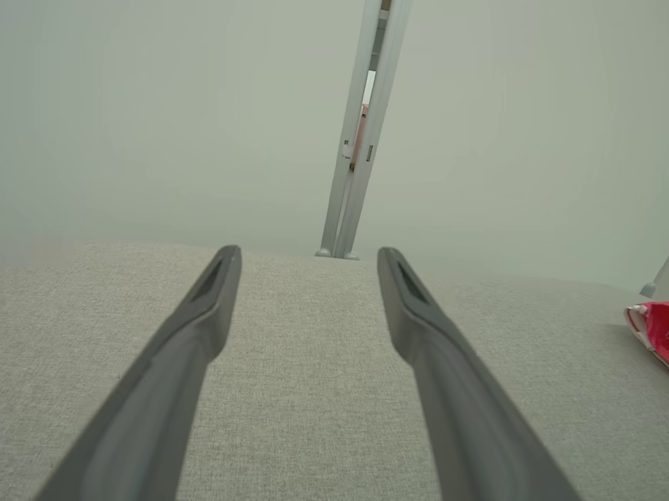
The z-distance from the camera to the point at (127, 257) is 0.41 meters.
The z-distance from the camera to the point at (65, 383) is 0.23 meters.
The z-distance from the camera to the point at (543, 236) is 0.93 meters.
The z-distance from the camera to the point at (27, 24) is 0.53 meters.
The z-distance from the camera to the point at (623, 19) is 0.73 meters.
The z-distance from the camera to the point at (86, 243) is 0.42 meters.
